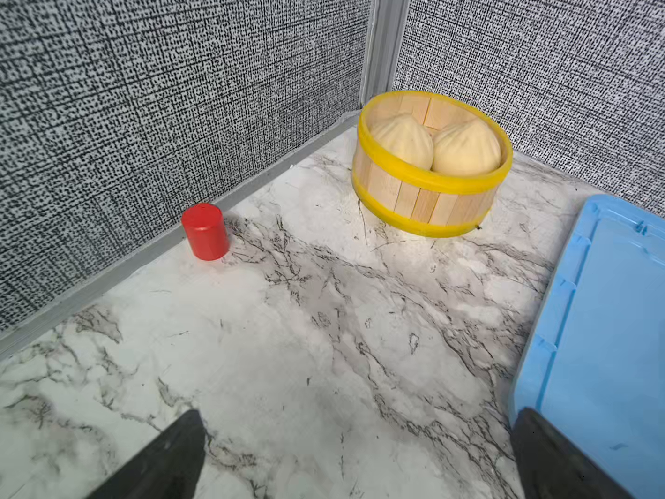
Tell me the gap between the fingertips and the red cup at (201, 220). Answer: 20.7 cm
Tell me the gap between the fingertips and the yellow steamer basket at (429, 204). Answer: 22.8 cm
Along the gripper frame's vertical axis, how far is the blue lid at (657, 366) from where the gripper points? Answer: 10.6 cm down
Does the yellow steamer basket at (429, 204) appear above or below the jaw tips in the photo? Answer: above
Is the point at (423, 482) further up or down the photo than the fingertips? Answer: down
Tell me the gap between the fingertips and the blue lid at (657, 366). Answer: 29.4 cm
